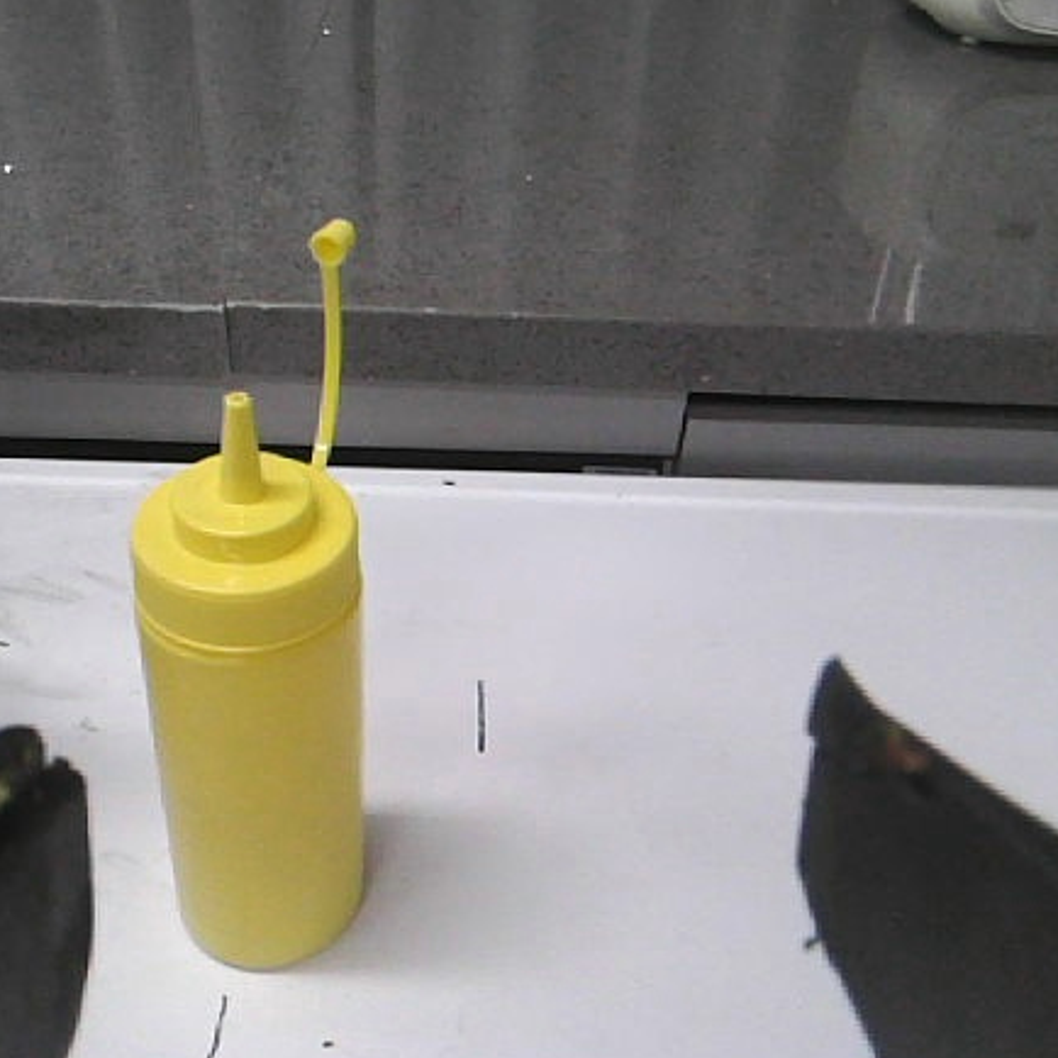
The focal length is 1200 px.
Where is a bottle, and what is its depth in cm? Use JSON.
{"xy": [249, 537], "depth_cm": 29.9}
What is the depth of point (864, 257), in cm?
60.3
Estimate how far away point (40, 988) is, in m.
0.090
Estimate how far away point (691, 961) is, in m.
0.396
